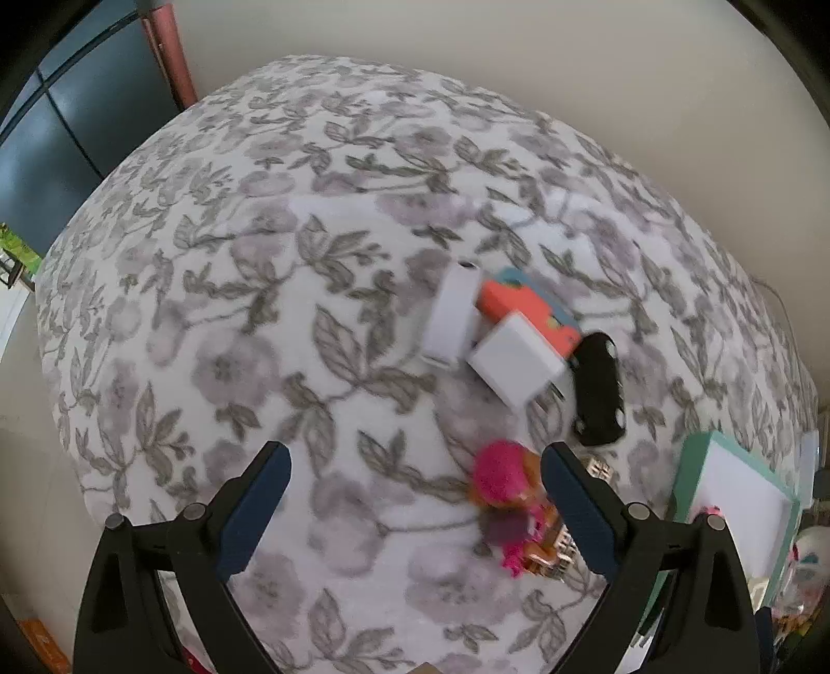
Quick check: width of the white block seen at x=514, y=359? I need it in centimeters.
4.1
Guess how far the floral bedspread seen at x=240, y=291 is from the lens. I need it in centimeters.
21.5
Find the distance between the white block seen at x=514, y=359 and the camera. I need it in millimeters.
170
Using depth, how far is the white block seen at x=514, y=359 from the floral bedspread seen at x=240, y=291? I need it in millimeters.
200
